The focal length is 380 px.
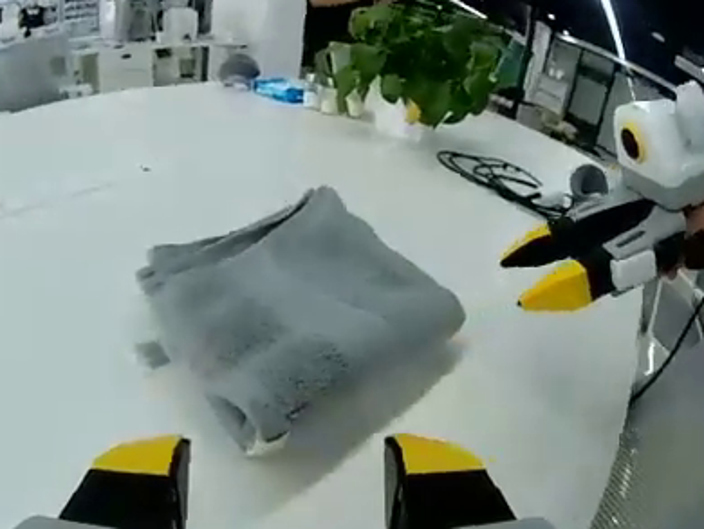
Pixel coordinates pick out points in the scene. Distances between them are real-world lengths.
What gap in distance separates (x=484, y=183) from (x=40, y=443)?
698mm

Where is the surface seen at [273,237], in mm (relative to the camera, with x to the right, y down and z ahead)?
(-61, -21, 291)

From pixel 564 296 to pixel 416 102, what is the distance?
553mm

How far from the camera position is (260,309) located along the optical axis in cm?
22.9

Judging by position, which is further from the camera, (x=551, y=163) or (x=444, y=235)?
(x=551, y=163)

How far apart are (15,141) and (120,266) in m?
0.499

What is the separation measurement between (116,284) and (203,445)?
15.9 cm

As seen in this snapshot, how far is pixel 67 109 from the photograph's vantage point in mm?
646

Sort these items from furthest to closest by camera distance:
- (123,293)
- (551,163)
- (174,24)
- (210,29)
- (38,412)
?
(210,29)
(174,24)
(551,163)
(123,293)
(38,412)

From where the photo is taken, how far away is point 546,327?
0.346 metres

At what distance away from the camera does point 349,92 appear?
0.707 meters

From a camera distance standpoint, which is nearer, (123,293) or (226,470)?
(226,470)

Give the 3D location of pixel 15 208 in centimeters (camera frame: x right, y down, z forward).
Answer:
(-38.4, -6.7, 31.1)

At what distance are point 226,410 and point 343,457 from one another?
0.236 feet

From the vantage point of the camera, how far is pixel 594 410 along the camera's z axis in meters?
0.266

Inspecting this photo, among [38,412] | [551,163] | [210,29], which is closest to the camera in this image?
[38,412]

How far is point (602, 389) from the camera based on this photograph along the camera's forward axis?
11.41 inches

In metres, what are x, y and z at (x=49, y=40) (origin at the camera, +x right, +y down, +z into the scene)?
(-1.776, -1.395, 1.472)

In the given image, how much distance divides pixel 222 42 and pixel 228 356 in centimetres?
324.8

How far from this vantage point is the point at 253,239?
0.954 ft

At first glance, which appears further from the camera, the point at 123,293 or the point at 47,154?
the point at 47,154

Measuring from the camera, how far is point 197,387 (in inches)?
8.36

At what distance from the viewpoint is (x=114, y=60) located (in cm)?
193.4
